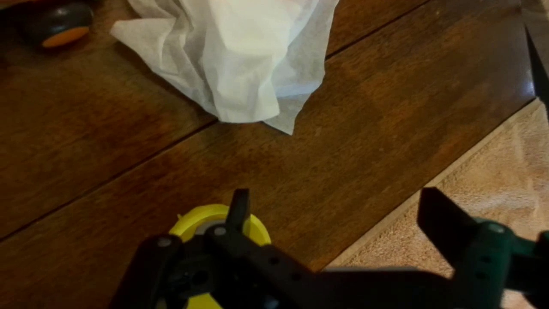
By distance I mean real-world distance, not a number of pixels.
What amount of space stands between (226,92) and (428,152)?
0.205 metres

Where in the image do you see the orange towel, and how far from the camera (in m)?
[506,188], 0.331 m

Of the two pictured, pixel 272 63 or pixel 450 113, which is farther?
pixel 450 113

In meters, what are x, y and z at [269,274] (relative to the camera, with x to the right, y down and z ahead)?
(-0.002, 0.032, 0.086)

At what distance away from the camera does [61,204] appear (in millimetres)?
160

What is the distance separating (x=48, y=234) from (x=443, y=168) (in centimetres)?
30.1

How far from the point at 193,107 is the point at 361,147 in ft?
0.432

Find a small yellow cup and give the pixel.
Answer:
(259, 231)

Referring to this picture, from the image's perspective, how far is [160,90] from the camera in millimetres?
175

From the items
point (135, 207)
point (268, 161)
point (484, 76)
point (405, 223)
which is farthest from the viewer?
point (484, 76)

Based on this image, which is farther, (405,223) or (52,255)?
(405,223)

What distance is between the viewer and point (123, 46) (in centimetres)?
16.5

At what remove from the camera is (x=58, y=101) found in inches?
6.11

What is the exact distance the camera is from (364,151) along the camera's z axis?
0.246 meters

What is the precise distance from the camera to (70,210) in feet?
0.532

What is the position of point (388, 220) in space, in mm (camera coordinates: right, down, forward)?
(94, 54, 264)

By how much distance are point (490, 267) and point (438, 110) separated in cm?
22.1

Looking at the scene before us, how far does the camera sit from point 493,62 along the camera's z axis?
0.308m

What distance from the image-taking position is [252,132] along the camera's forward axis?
20.3 centimetres
